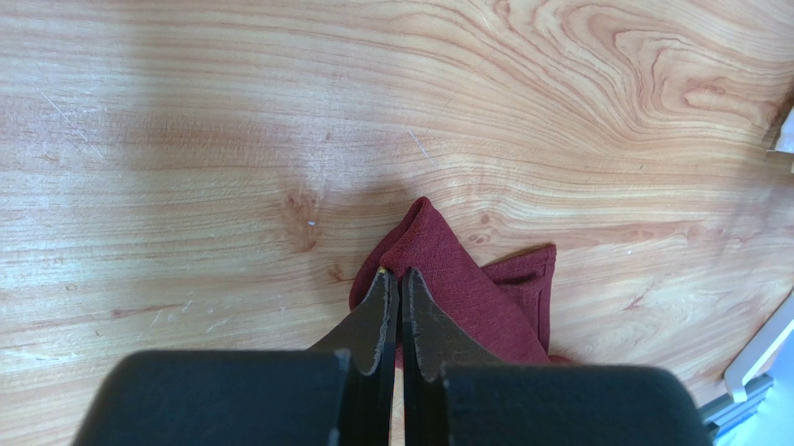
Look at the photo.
Verify: TCP axis passes within 2 cm of the dark red napkin seen at <466, 279>.
[a] Yes
[b] No
[b]
After going 5 cm forward, am I still short of the dark red napkin seen at <466, 279>?
[a] Yes
[b] No
[b]
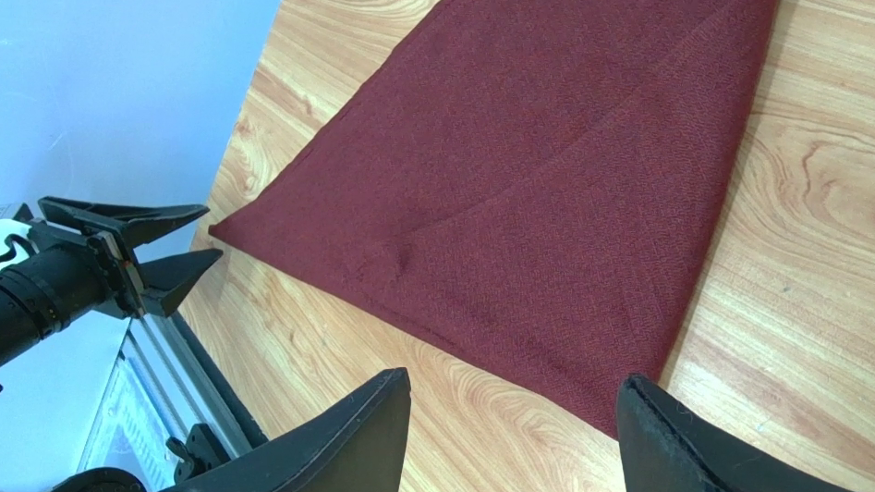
After going 50 cm forward, am I still short of the napkin seen at <540, 191>?
[a] Yes
[b] No
[b]
